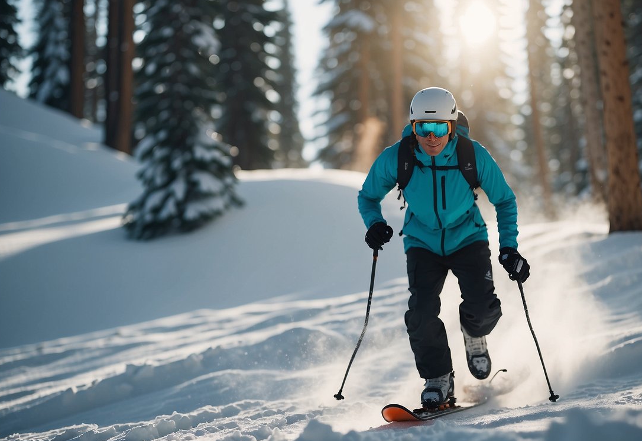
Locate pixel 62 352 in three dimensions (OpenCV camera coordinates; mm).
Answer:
(-3387, 1728, 6786)

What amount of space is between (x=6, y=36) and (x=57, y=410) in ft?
104

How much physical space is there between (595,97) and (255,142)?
14335mm

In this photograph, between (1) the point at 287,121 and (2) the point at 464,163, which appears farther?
(1) the point at 287,121

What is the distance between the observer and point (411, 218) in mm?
3954

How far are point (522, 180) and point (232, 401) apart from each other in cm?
3060

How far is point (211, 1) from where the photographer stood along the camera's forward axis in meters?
13.0

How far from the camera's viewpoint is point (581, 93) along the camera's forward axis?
13.9 m

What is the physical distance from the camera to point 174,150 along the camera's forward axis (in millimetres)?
11213

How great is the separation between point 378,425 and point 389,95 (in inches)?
936

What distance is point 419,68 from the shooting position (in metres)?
25.1

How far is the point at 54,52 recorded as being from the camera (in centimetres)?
2864

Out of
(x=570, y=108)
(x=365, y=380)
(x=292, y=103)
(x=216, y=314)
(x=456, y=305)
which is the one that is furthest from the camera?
(x=292, y=103)

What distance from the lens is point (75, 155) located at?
56.5 ft

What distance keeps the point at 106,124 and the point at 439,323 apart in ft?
63.2

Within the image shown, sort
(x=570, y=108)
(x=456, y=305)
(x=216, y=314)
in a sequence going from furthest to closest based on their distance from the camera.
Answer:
(x=570, y=108) → (x=216, y=314) → (x=456, y=305)

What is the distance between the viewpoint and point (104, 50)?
20407mm

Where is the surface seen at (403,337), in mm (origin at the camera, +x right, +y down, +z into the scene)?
(910, 1284, 5636)

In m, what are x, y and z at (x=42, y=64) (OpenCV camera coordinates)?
(-15.57, -8.71, 29.18)

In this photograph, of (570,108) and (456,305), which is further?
(570,108)

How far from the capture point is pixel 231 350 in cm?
545

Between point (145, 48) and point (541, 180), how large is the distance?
15.0 metres

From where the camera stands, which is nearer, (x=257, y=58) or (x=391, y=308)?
(x=391, y=308)
